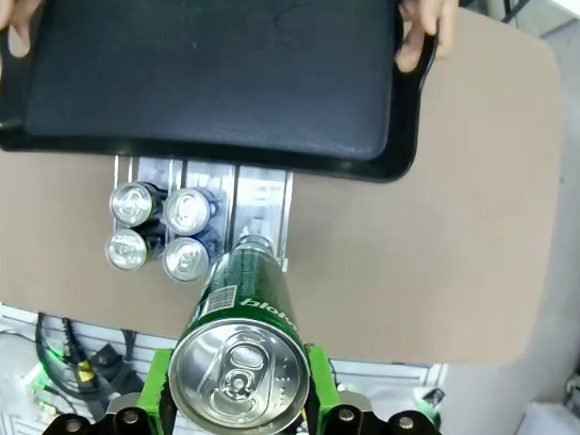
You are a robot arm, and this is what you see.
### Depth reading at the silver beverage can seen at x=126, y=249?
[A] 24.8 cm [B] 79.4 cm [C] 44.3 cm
C

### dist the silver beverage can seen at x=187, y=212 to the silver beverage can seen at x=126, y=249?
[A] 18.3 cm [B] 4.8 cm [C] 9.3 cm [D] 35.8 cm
C

